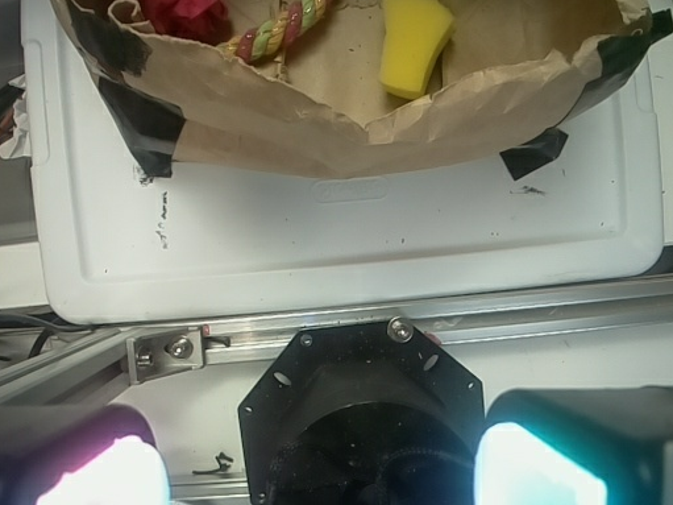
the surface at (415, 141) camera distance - 6.6 in
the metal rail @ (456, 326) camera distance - 11.9 in
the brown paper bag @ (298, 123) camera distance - 6.1 in
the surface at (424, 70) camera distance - 10.6 in
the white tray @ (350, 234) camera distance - 11.8 in
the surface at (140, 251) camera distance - 11.8 in
